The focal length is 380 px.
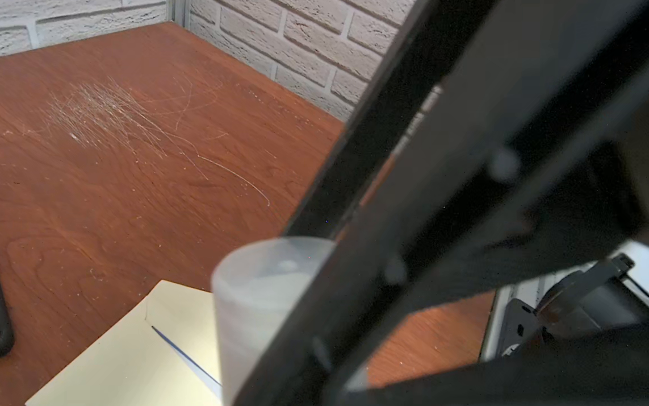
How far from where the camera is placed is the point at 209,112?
1.843 feet

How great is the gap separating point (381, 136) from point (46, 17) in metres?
0.72

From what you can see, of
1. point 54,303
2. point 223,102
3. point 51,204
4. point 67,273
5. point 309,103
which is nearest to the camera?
point 54,303

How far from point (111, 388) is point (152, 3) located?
0.70 m

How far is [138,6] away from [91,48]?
165 millimetres

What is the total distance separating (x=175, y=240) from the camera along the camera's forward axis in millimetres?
384

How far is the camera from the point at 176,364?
0.30m

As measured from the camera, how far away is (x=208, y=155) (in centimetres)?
49.3

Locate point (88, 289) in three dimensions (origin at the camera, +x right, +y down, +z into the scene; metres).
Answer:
(-0.208, 0.071, 0.319)

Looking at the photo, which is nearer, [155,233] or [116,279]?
[116,279]

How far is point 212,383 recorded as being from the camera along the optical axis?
298mm

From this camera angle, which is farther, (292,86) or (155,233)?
(292,86)

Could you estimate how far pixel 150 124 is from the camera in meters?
0.50

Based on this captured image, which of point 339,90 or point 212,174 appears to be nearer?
point 212,174

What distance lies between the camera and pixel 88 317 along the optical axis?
0.30 metres

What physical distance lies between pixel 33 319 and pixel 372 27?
0.57m

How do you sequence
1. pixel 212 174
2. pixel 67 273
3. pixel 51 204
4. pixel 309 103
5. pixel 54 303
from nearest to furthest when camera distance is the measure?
pixel 54 303
pixel 67 273
pixel 51 204
pixel 212 174
pixel 309 103

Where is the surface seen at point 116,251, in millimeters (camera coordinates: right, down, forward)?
(-202, 44, 354)

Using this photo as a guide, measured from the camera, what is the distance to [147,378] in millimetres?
284

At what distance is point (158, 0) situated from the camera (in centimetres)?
73.7

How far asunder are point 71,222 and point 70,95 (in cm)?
22.4

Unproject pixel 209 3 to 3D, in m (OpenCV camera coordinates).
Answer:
(-0.230, -0.366, 0.749)

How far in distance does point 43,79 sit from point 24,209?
23.8 centimetres
